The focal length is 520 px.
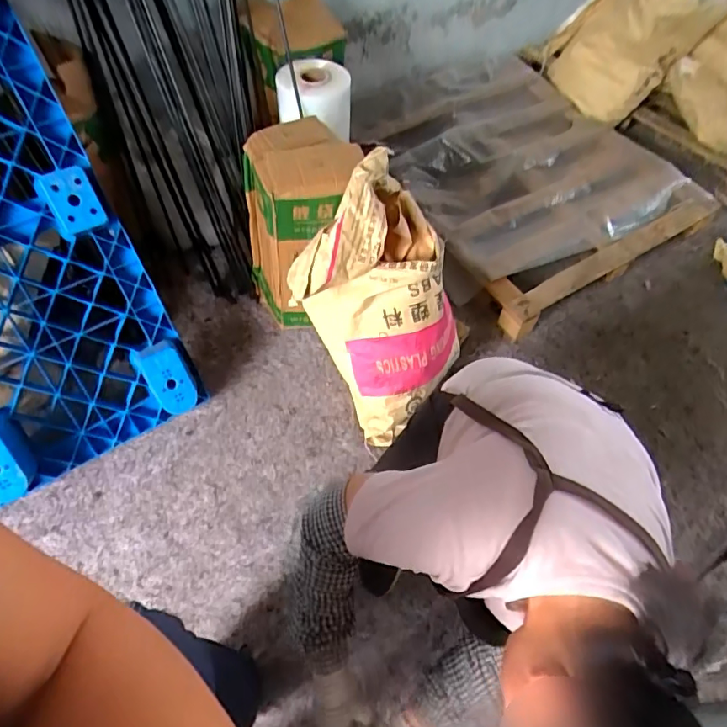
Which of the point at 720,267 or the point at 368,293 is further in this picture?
the point at 720,267

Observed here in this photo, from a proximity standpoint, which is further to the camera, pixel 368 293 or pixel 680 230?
pixel 680 230

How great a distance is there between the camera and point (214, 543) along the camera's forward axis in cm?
124.1

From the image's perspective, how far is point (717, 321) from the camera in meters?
1.554

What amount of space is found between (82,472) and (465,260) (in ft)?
3.866

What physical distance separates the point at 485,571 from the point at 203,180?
4.270 feet

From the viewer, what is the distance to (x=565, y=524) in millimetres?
616

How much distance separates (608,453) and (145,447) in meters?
1.117

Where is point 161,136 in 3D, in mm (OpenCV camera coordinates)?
(-545, -613, 1393)

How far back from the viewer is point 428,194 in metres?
1.665

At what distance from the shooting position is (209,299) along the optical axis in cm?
161.2

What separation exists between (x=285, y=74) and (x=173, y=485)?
3.453 ft

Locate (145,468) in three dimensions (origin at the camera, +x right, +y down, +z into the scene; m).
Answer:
(-0.563, 0.270, 1.327)

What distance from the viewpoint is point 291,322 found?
1504 mm

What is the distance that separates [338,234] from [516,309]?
65.5cm

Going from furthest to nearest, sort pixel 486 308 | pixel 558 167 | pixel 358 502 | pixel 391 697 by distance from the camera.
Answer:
pixel 558 167 > pixel 486 308 > pixel 391 697 > pixel 358 502

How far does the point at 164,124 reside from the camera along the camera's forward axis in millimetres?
1371

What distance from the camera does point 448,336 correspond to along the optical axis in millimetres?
1306

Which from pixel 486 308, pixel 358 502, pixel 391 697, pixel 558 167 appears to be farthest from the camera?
pixel 558 167

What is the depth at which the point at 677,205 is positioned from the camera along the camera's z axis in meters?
1.690

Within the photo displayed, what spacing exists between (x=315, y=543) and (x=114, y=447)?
0.806 meters

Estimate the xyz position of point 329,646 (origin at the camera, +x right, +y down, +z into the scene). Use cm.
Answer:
(-5.1, 42.3, 77.0)

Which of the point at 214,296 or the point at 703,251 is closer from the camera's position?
the point at 214,296
